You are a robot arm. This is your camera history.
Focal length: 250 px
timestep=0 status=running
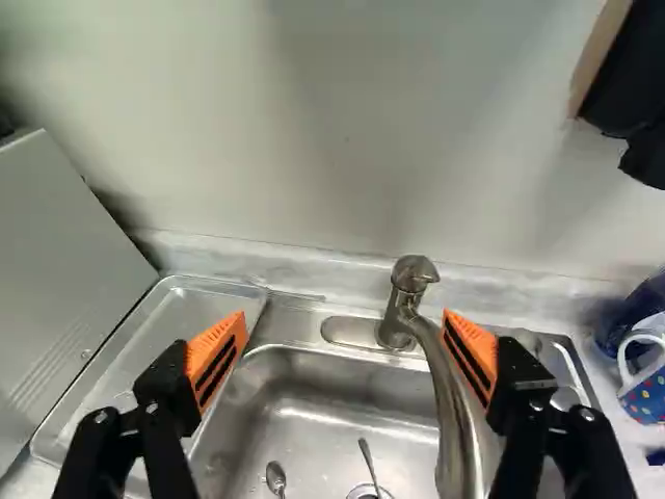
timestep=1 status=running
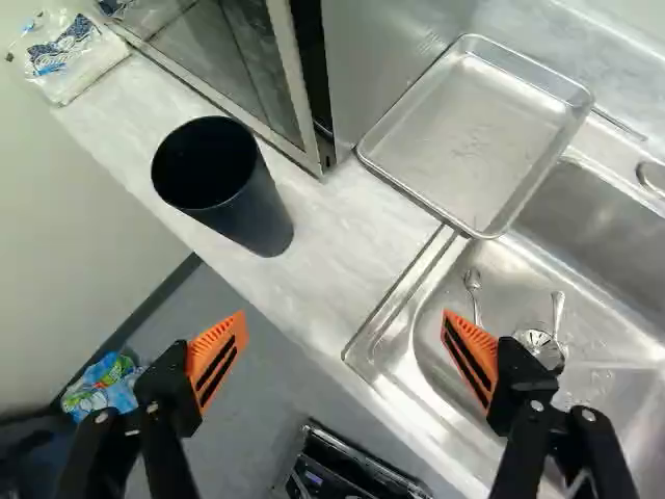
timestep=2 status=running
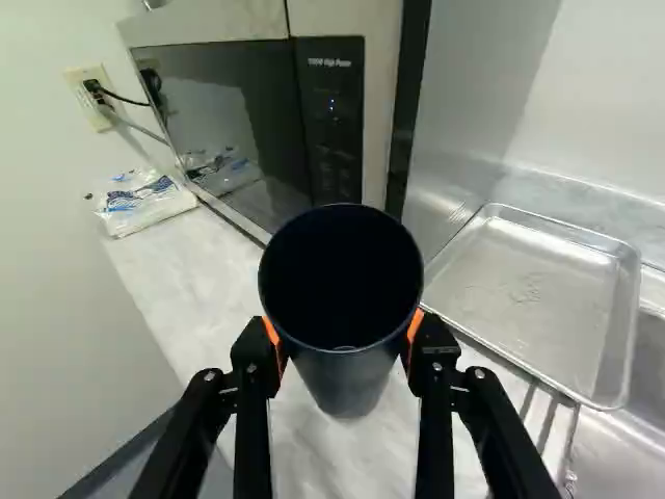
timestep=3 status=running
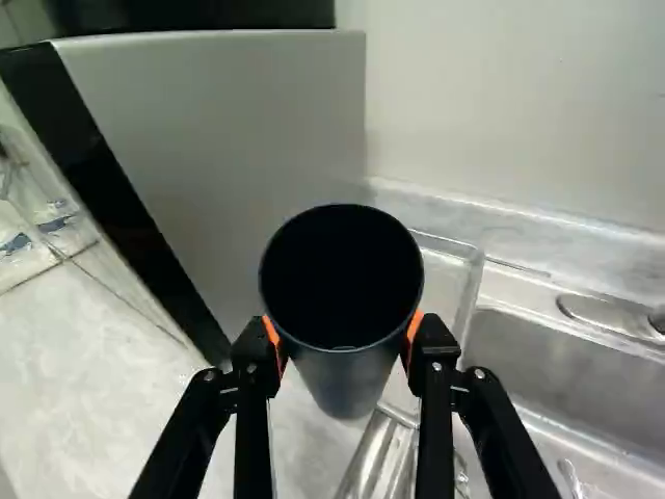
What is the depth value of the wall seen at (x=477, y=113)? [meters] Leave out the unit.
0.364
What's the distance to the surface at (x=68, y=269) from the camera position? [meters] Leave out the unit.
0.442
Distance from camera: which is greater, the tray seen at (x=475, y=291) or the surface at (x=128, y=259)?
tray seen at (x=475, y=291)
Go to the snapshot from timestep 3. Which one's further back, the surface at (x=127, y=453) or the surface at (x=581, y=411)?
surface at (x=581, y=411)
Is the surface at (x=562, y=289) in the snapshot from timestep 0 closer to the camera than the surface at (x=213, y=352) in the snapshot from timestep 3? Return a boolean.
False
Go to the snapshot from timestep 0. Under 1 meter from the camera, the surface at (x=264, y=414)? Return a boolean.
True
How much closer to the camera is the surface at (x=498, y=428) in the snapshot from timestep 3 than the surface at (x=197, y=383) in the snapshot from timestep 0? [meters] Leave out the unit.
0.028
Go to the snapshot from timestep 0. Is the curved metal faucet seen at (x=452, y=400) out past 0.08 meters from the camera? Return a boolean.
True
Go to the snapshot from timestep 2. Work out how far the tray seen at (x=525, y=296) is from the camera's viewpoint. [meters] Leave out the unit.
0.339
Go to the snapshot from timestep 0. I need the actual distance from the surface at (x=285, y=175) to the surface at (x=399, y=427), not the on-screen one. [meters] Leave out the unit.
0.513
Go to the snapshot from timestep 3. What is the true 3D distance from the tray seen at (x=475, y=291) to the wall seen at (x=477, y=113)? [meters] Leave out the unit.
0.265
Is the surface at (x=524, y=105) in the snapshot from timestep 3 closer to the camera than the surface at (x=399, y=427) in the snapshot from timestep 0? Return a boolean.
True
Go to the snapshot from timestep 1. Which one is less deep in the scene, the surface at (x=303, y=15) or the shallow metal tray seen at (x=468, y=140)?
surface at (x=303, y=15)
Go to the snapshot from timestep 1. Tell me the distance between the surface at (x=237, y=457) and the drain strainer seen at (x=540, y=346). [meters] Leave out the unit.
1.191
